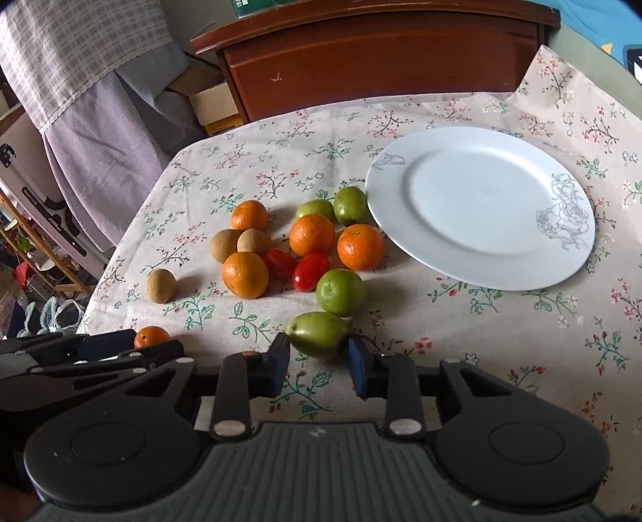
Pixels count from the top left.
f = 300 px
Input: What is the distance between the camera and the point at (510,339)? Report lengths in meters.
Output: I'd estimate 0.147 metres.
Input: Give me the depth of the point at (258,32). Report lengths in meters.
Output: Roughly 0.275 metres.
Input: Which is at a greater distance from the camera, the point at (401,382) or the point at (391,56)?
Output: The point at (391,56) is the farther one.
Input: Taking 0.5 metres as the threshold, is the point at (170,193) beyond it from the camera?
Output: nope
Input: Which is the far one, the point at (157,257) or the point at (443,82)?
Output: the point at (443,82)
